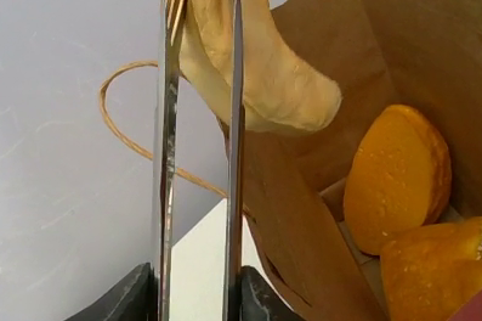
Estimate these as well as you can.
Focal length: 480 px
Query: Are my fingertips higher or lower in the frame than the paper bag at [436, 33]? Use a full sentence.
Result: The fingertips are lower in the frame.
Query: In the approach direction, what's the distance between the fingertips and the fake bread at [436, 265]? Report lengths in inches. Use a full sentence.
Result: The fingertips would draw level with the fake bread at [436, 265] after a forward move of 4.4 inches.
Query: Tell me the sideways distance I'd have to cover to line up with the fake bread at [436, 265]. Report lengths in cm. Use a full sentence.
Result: The side offset from the fingertips to the fake bread at [436, 265] works out to 16.5 centimeters right.
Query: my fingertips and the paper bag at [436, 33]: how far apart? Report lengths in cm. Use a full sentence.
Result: Measured at the fingertips, my distance to the paper bag at [436, 33] is 29.2 centimeters.
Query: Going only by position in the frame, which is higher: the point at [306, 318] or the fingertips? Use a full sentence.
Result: The fingertips are higher in the frame.
